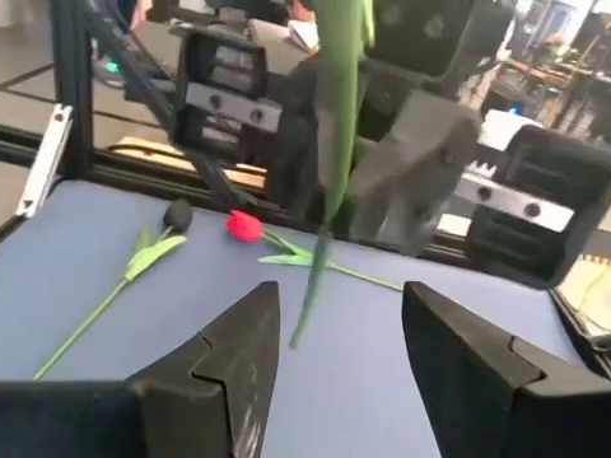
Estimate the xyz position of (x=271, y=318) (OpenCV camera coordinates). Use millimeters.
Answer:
(-8, 20, 92)

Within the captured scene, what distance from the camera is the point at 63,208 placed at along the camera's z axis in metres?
0.529

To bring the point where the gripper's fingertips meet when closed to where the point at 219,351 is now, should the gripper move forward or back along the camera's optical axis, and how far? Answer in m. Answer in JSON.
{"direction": "back", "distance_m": 0.042}

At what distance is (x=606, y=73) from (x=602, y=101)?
0.251 metres

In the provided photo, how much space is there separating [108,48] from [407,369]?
51.8cm

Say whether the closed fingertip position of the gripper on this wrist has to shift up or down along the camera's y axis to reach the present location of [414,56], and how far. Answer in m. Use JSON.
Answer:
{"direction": "up", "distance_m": 0.094}

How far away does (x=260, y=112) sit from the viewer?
0.612ft

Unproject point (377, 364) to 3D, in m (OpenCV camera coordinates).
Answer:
(0.078, 0.148, 0.449)

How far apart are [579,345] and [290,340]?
0.407 metres

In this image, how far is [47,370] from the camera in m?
0.347

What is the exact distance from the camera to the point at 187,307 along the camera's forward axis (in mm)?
447

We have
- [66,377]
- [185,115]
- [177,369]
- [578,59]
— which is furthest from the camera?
[578,59]

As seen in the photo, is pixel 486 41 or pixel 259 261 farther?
pixel 259 261

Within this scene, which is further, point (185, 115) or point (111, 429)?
point (185, 115)

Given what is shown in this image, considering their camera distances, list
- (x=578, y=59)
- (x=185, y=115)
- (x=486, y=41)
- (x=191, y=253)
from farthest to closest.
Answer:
(x=578, y=59) > (x=191, y=253) > (x=185, y=115) > (x=486, y=41)

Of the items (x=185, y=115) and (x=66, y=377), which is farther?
(x=66, y=377)

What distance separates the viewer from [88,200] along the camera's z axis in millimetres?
558

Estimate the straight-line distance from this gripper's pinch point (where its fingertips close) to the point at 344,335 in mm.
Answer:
379

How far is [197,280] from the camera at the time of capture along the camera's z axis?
0.484 meters

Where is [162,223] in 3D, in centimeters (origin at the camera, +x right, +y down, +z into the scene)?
(-19.4, -0.7, 55.6)

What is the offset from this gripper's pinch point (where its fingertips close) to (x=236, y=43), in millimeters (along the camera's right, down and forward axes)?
(-40, -98, 66)

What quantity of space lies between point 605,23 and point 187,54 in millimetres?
4854

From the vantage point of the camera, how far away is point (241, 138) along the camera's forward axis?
0.194 m

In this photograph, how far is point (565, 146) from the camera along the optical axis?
0.520 ft

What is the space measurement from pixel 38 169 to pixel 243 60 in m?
0.458

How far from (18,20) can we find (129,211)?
14.070ft

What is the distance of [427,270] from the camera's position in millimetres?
623
